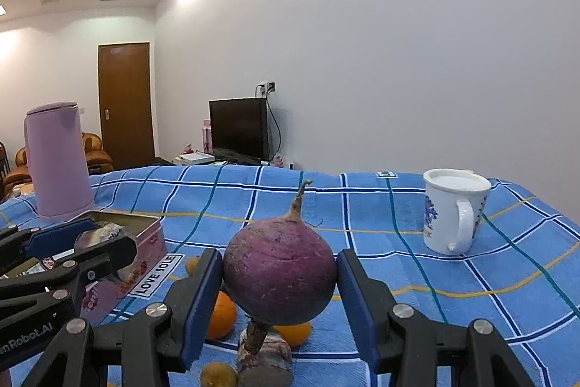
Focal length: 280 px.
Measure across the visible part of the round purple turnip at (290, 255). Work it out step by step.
Actual span ≈ 4.4 cm
Endpoints: (223, 276), (328, 244)
Span in pixels = sqrt((328 - 223)^2 + (276 - 244)^2) = 110 px
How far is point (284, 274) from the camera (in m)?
0.10
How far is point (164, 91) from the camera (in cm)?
369.4
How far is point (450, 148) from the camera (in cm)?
109.4
